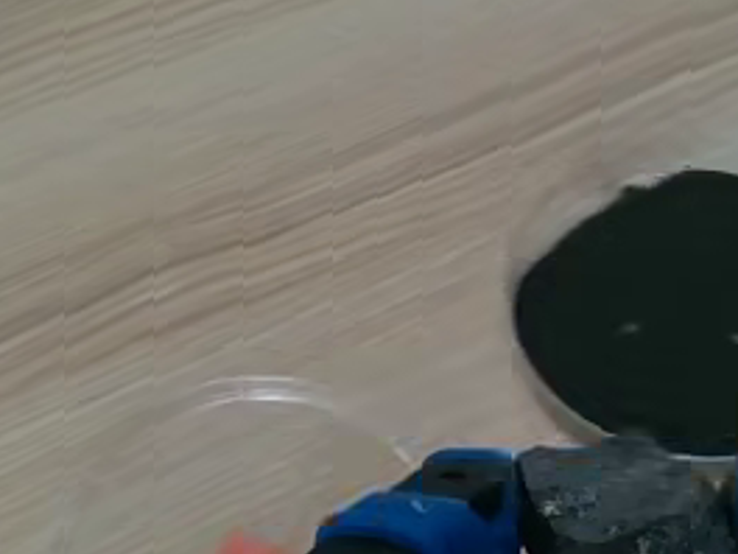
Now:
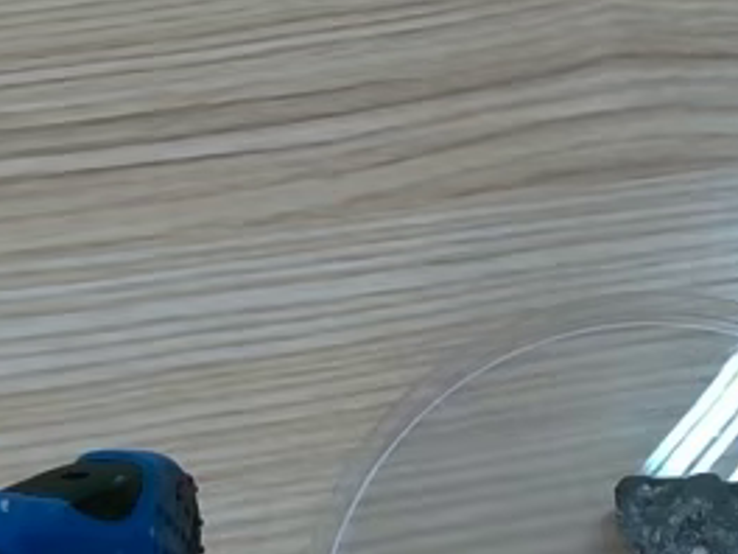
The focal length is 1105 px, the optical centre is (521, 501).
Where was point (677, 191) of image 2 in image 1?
[217, 326]
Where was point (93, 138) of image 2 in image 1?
out of view
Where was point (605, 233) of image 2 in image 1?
[177, 360]
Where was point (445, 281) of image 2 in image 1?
[87, 411]
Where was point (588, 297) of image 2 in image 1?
[173, 398]
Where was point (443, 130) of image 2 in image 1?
[71, 329]
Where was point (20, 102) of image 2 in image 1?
out of view
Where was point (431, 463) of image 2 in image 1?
[95, 513]
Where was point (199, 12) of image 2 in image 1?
out of view
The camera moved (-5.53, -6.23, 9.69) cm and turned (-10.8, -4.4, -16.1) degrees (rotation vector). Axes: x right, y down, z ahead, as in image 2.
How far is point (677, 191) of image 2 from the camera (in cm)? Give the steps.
Match in image 1: (217, 326)
Lens distortion: small
Corrected for the turn = (217, 326) rotated by (10.8, 4.4, 16.1) degrees = (384, 40)
Shift in x = 384 - 677 = -293 px
Pixels from centre = 384 - 521 = -137 px
Depth = (focal length * move right - pixels from centre * move ahead) / shift = (1105 * (-5.53) - (-137) * 9.69) / (-293) = (-6110.65 - (-1327.53)) / (-293) = -4783.12 / (-293) = 16.3 cm
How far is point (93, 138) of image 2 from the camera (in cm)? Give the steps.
Match in image 1: out of view, so can't triangulate
Depth by eye: about 16.3 cm
